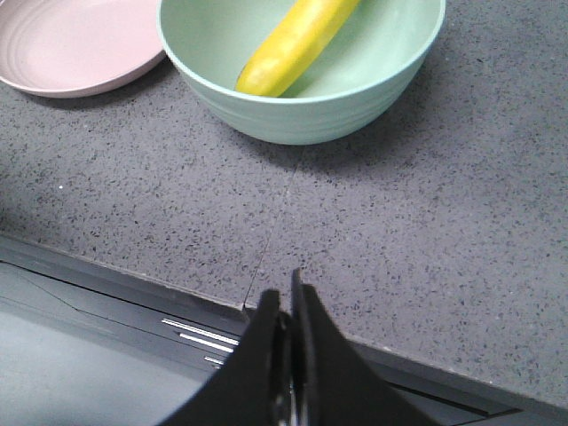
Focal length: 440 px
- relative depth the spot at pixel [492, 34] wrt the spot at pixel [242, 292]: 10.5 cm
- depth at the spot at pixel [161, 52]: 38.5 cm
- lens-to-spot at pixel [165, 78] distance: 40.1 cm
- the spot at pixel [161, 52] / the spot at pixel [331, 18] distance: 15.2 cm
